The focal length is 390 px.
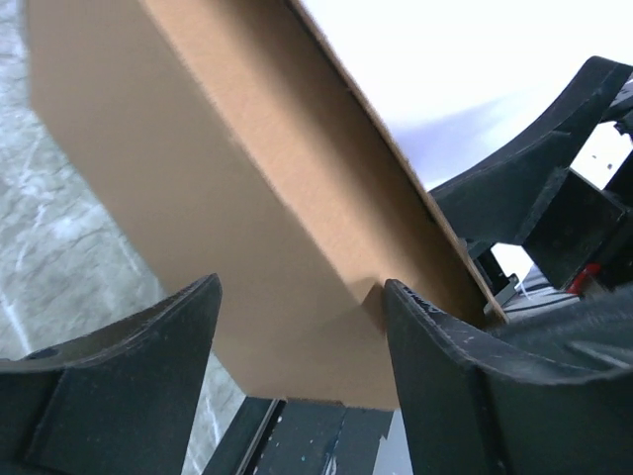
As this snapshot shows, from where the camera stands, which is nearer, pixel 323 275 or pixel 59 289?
pixel 323 275

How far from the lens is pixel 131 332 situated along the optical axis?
0.296 feet

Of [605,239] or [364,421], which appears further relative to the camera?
[364,421]

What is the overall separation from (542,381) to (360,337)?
0.120 m

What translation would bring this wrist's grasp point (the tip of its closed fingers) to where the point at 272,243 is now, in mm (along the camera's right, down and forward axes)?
(-12, -16, 10)

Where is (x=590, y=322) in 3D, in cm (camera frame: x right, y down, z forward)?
(8.1, 2.4, 11.2)

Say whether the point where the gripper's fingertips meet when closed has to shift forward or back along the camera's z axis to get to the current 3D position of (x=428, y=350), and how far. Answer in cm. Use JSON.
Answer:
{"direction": "back", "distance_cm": 6.0}

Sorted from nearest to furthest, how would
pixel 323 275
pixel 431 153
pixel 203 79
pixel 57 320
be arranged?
pixel 203 79 → pixel 323 275 → pixel 57 320 → pixel 431 153

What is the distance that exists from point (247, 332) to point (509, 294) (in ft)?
0.780

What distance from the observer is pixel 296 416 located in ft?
1.047

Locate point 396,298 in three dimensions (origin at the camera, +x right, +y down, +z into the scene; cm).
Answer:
(2.7, 1.9, 12.7)

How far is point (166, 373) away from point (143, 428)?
0.048 ft

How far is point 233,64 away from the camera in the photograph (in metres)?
0.136

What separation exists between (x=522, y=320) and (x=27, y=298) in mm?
252

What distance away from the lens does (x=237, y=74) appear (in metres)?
0.137

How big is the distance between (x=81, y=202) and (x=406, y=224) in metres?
0.223

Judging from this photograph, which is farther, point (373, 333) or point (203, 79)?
point (373, 333)

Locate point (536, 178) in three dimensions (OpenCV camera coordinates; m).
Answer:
(0.111, -0.031, 0.193)

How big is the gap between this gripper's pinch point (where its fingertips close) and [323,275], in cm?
1.0

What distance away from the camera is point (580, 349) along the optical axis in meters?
0.116

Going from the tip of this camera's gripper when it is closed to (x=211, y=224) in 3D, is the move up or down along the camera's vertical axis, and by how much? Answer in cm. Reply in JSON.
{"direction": "up", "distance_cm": 2.5}

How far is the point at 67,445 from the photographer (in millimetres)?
64

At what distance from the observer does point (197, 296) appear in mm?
123

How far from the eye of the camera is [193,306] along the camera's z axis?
11.9cm

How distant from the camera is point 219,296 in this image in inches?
6.01

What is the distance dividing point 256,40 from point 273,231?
7.1 cm

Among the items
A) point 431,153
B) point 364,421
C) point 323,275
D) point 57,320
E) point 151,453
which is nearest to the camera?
point 151,453
